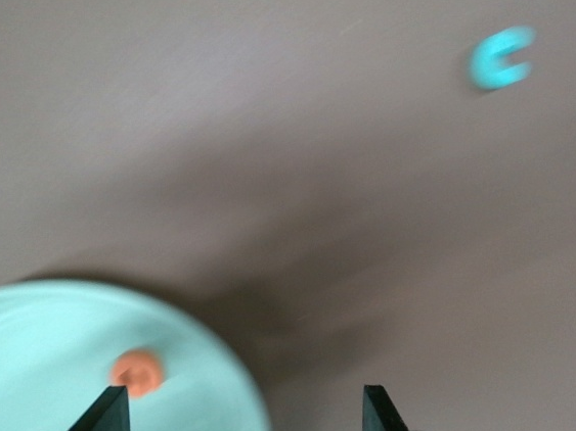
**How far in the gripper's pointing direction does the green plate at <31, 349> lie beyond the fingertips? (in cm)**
About 3.9 cm

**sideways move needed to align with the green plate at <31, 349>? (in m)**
Left: 0.114 m

